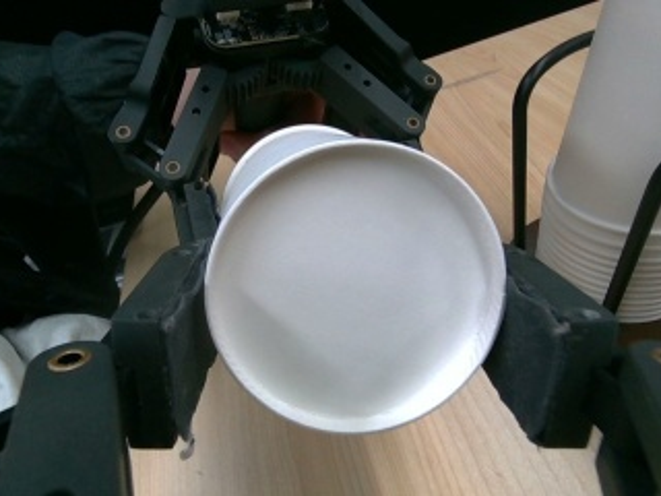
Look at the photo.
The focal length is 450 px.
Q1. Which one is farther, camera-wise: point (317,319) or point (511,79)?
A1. point (511,79)

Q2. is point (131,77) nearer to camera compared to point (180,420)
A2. nope

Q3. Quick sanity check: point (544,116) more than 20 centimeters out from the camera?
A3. yep

